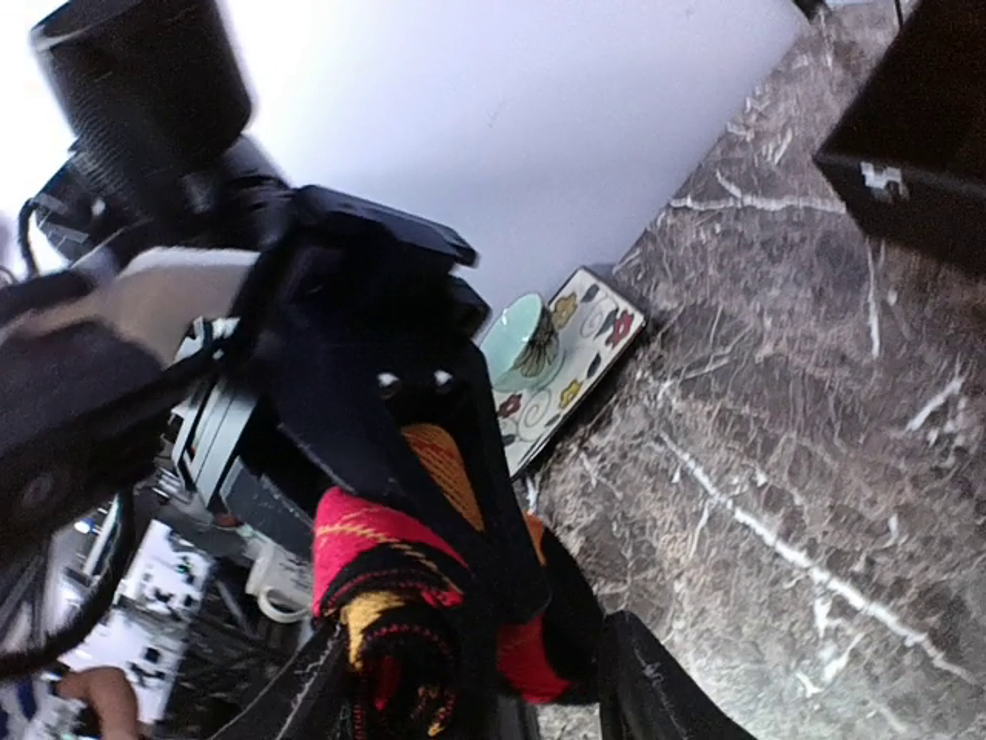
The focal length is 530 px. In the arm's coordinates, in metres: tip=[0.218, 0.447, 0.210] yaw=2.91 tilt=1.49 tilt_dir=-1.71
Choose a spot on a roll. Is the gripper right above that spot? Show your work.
Roll: at (372, 546)
Going straight down, the gripper lands at: (480, 639)
Gap right in the image ≈ 0.001 m
Gap up in the image ≈ 0.009 m
Image right, in the arm's axes = (cos(yaw), sin(yaw)) = (cos(2.91), sin(2.91)) = (-0.973, 0.230)
Image up, in the arm's axes = (-sin(yaw), cos(yaw)) = (-0.230, -0.973)
Move = gap right * image right + gap up * image up = 0.001 * (-0.973, 0.230) + 0.009 * (-0.230, -0.973) = (-0.003, -0.009) m
New position = tip + move = (0.218, 0.447) + (-0.003, -0.009) = (0.215, 0.438) m
Length of the move = sqrt((-0.003)^2 + (-0.009)^2) = 0.009 m
Lined up (within 0.02 m)? 0.009 < 0.02, so yes
